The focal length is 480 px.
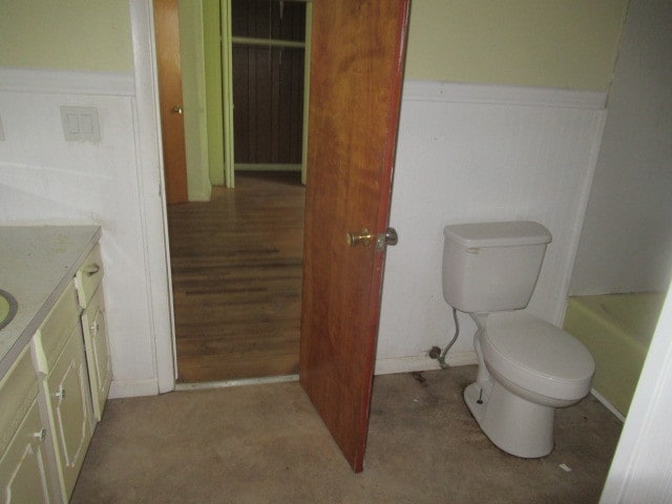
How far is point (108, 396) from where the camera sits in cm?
204

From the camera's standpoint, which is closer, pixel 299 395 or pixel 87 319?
pixel 87 319

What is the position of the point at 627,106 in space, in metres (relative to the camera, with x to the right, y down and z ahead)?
(1.31, -0.65, 2.13)

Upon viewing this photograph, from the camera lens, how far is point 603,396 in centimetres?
222

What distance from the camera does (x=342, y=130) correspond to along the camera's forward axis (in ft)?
5.10

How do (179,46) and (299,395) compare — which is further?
(179,46)

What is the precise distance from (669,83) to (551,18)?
2.25 ft

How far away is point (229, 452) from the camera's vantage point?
1801mm

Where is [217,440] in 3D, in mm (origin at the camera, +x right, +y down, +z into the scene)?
(-460, 735, 1853)

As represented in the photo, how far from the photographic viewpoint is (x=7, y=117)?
1611mm

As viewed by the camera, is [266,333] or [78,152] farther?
[266,333]

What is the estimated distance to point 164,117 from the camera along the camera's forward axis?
4.55 m

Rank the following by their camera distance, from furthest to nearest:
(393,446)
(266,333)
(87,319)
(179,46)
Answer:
(179,46)
(266,333)
(393,446)
(87,319)

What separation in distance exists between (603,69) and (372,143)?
1.35m

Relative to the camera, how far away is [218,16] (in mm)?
5270

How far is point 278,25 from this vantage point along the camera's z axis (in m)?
6.26

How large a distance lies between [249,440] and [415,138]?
1.38m

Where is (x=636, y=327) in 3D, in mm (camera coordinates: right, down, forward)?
(1388, 346, 2193)

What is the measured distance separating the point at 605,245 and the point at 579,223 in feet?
0.69

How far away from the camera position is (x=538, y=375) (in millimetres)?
1674

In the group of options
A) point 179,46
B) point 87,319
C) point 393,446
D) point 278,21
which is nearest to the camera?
point 87,319

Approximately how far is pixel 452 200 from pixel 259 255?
1969mm

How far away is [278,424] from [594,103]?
6.38ft
